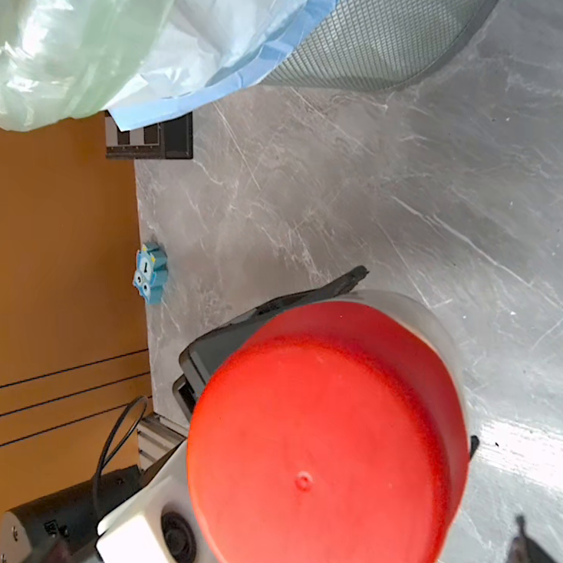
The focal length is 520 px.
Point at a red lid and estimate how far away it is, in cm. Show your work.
Pixel: (326, 457)
Edge pixels: (197, 408), (455, 510)
Apparent span = √((455 − 197)² + (510 − 408)²) = 277 px
Real span ≈ 6.2 cm
Depth = focal length × real span ÷ apparent span = 520 × 6.2 ÷ 277 = 11.6 cm
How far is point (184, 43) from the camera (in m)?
0.221
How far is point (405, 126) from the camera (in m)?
0.404
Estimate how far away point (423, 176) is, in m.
0.397
